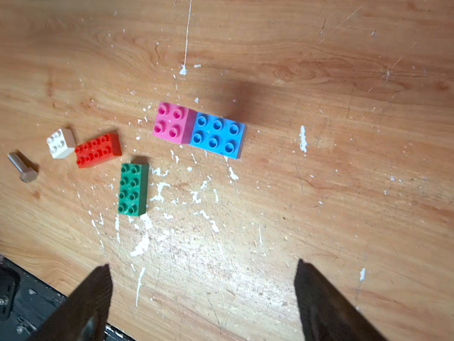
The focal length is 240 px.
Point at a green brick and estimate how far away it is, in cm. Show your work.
Pixel: (134, 173)
Edge pixels: (119, 189), (147, 190)
Apparent span = sqrt((147 - 119)**2 + (190 - 189)**2) = 28 px
True span ~ 3.7 cm
Distance from the camera = focal length * true span / apparent span = 240 * 3.7 / 28 = 31.7 cm
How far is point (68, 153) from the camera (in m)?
0.382
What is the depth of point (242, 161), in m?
0.298
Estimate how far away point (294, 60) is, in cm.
28.6
